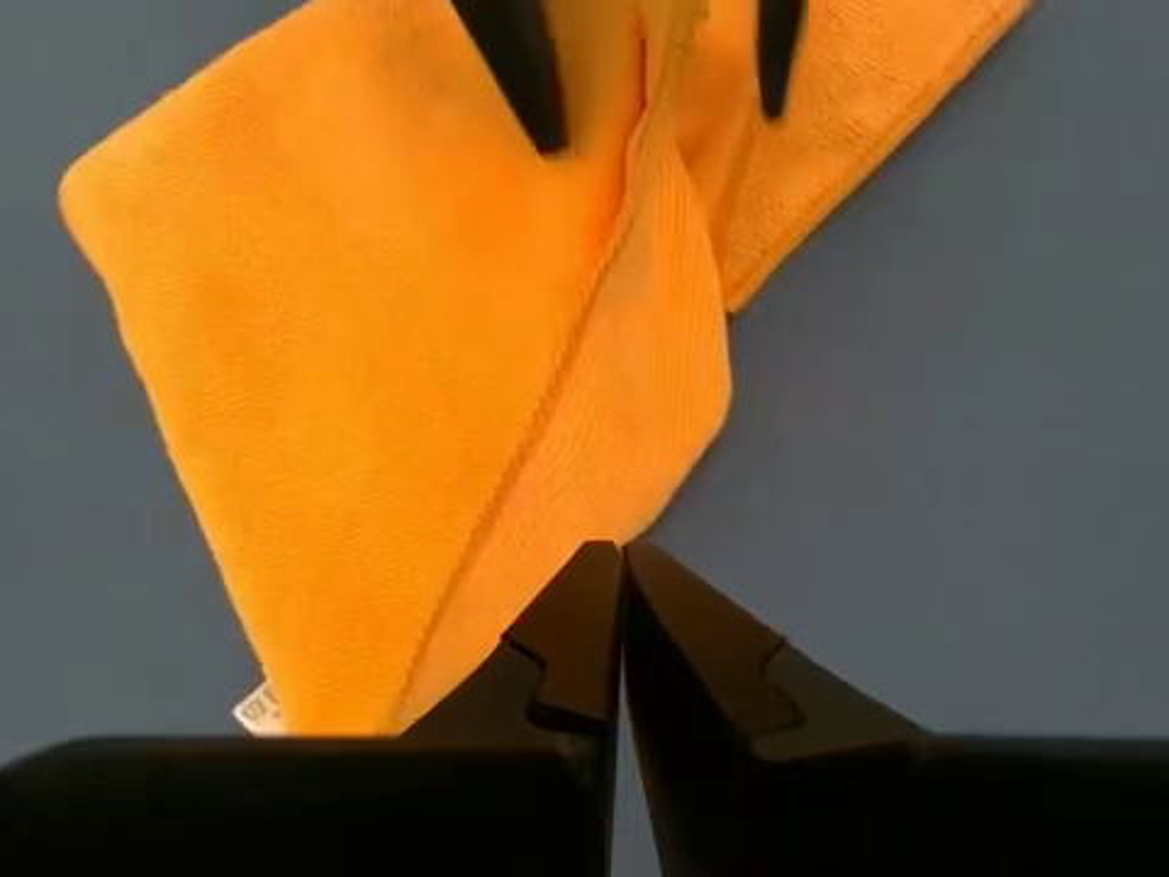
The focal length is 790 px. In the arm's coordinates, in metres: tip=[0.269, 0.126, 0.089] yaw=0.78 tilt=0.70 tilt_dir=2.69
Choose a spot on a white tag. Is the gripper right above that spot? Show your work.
White tag: at (256, 710)
Where the gripper would land: (683, 623)
Error right in the image ~ -0.114 m
Error up in the image ~ -0.023 m
Image right, in the arm's axes = (cos(yaw), sin(yaw)) = (cos(0.78), sin(0.78)) = (0.711, 0.703)
Image up, in the arm's axes = (-sin(yaw), cos(yaw)) = (-0.703, 0.711)
Move = error right * image right + error up * image up = -0.114 * (0.711, 0.703) + (-0.023) * (-0.703, 0.711) = (-0.065, -0.096) m
Target = tip + move = (0.269, 0.126) + (-0.065, -0.096) = (0.204, 0.030) m
Distance to move = sqrt((-0.065)**2 + (-0.096)**2) = 0.116 m
Lined up (within 0.02 m)? 0.116 >= 0.02, so no
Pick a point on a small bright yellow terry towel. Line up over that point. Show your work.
Small bright yellow terry towel: at (420, 303)
Where the gripper would land: (683, 623)
Error right in the image ~ -0.068 m
Error up in the image ~ 0.087 m
Image right, in the arm's axes = (cos(yaw), sin(yaw)) = (cos(0.78), sin(0.78)) = (0.711, 0.703)
Image up, in the arm's axes = (-sin(yaw), cos(yaw)) = (-0.703, 0.711)
Move = error right * image right + error up * image up = -0.068 * (0.711, 0.703) + 0.087 * (-0.703, 0.711) = (-0.110, 0.014) m
Target = tip + move = (0.269, 0.126) + (-0.110, 0.014) = (0.159, 0.140) m
Distance to move = sqrt((-0.110)**2 + 0.014**2) = 0.111 m
Already lined up (within 0.02 m)? 0.111 >= 0.02, so no
